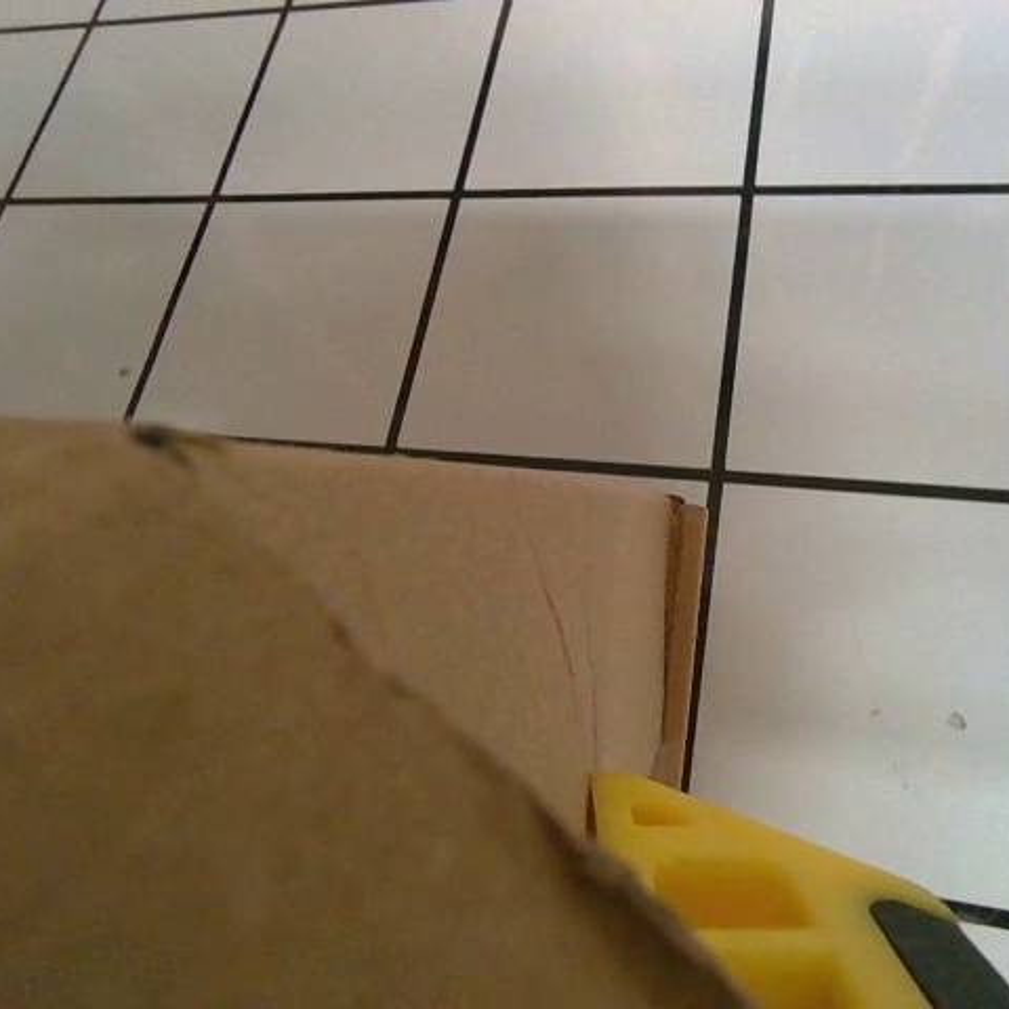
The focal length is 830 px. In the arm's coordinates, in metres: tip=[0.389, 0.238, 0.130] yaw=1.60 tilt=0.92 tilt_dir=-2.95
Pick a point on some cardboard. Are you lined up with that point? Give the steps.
Cardboard: pixel (207, 717)
Where the gripper would land if lowered vertically: (679, 862)
Gap right in the picture: about -0.008 m
Gap up in the picture: about 0.001 m
Picture right, in the arm's axes = (cos(yaw), sin(yaw)) = (cos(1.60), sin(1.60)) = (-0.029, 1.000)
Picture up, in the arm's axes = (-sin(yaw), cos(yaw)) = (-1.000, -0.029)
Move = gap right * picture right + gap up * picture up = -0.008 * (-0.029, 1.000) + 0.001 * (-1.000, -0.029) = (-0.001, -0.008) m
Target = tip + move = (0.389, 0.238) + (-0.001, -0.008) = (0.388, 0.230) m
Length of the move = sqrt((-0.001)^2 + (-0.008)^2) = 0.008 m
Lined up (within 0.02 m)? 0.008 < 0.02, so yes
